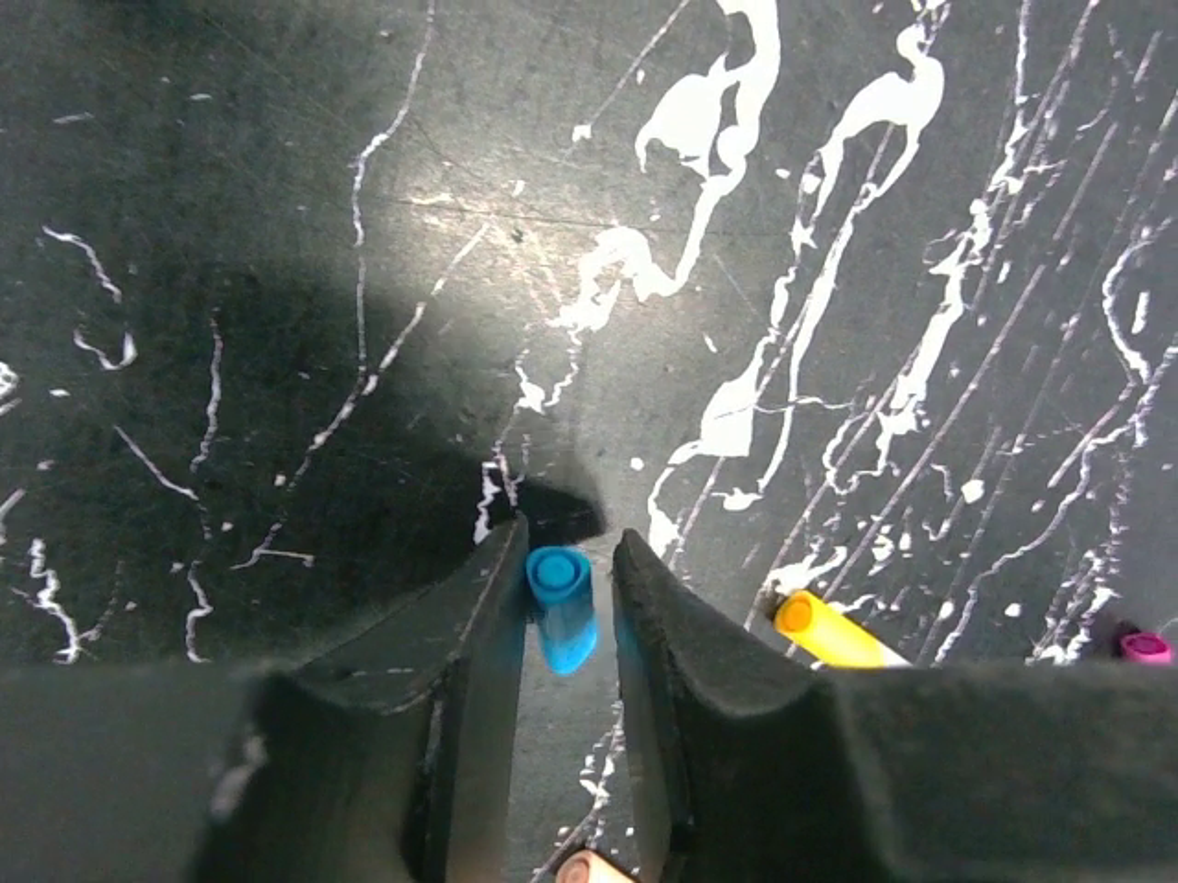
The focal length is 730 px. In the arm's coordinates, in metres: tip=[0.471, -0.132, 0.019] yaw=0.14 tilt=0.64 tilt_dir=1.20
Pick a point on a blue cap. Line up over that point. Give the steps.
Blue cap: at (558, 571)
Going straight down, the gripper lands at: (567, 538)
Gap right in the picture ≈ -0.005 m
Gap up in the picture ≈ 0.000 m
Picture right, in the arm's axes = (cos(yaw), sin(yaw)) = (cos(0.14), sin(0.14)) = (0.990, 0.140)
Picture up, in the arm's axes = (-sin(yaw), cos(yaw)) = (-0.140, 0.990)
Move = gap right * picture right + gap up * picture up = -0.005 * (0.990, 0.140) + 0.000 * (-0.140, 0.990) = (-0.005, -0.001) m
Goal = tip + move = (0.471, -0.132) + (-0.005, -0.001) = (0.466, -0.133) m
Length of the move = sqrt((-0.005)^2 + (-0.001)^2) = 0.005 m
Lined up before the move (within 0.02 m)? 0.005 < 0.02, so yes
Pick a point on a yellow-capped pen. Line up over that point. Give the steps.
Yellow-capped pen: at (807, 620)
Going straight down, the gripper lands at: (567, 538)
Gap right in the picture ≈ 0.059 m
Gap up in the picture ≈ -0.030 m
Picture right, in the arm's axes = (cos(yaw), sin(yaw)) = (cos(0.14), sin(0.14)) = (0.990, 0.140)
Picture up, in the arm's axes = (-sin(yaw), cos(yaw)) = (-0.140, 0.990)
Move = gap right * picture right + gap up * picture up = 0.059 * (0.990, 0.140) + (-0.030) * (-0.140, 0.990) = (0.063, -0.021) m
Goal = tip + move = (0.471, -0.132) + (0.063, -0.021) = (0.534, -0.153) m
Length of the move = sqrt(0.063^2 + (-0.021)^2) = 0.066 m
Lined up before the move (within 0.02 m)? 0.066 >= 0.02, so no
